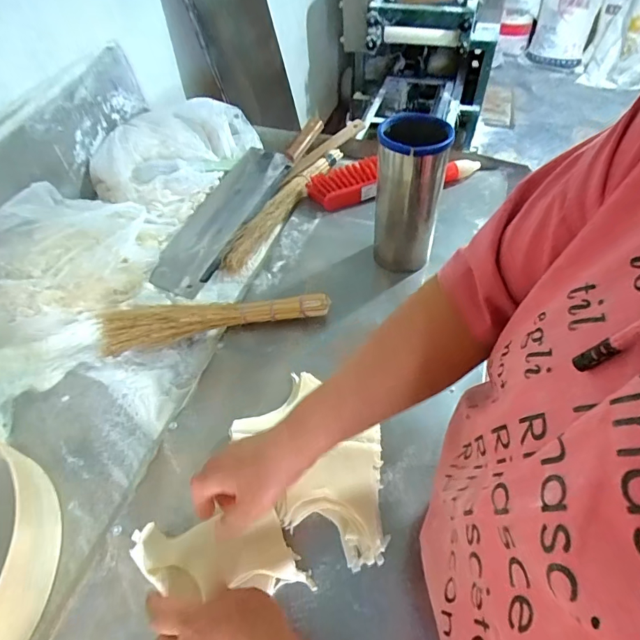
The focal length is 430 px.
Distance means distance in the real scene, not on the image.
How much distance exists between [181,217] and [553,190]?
64.4 centimetres

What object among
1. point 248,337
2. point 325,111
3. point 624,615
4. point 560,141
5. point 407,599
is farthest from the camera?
point 325,111

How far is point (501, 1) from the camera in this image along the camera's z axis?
162.8 cm

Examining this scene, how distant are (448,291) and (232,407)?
29.6cm

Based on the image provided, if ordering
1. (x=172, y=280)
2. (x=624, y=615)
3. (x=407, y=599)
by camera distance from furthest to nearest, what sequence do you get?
(x=172, y=280), (x=407, y=599), (x=624, y=615)

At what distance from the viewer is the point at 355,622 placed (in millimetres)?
392

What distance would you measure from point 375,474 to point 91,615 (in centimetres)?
29.4

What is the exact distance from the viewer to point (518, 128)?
220.2 centimetres

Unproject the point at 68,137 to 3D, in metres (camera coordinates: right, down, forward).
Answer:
(-0.439, -0.320, 0.755)

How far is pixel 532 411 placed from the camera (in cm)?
22.2

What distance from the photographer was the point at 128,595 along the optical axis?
0.411 m

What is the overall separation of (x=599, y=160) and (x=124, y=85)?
889 mm

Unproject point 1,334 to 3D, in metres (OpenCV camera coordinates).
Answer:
(-0.449, 0.020, 0.618)

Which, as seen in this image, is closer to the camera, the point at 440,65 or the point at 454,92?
the point at 454,92

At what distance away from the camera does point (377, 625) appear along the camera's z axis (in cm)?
39.0

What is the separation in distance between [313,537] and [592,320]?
339 millimetres

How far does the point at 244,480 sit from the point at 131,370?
0.314 metres

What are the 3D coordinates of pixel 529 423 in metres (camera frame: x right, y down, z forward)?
(0.109, 0.054, 0.222)

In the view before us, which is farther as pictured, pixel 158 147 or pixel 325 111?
pixel 325 111

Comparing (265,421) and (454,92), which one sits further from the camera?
(454,92)

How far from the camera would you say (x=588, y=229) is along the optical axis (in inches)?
8.99

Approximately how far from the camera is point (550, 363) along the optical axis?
0.218 m

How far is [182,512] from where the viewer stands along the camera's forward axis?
458mm
